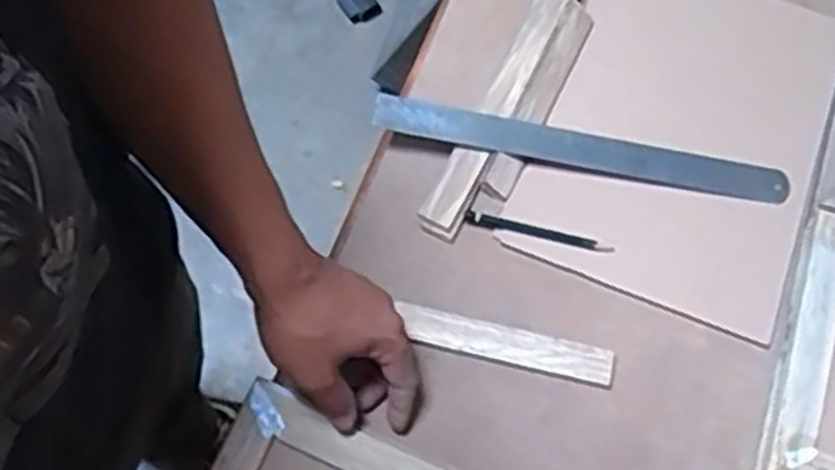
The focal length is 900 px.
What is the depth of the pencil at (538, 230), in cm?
68.4
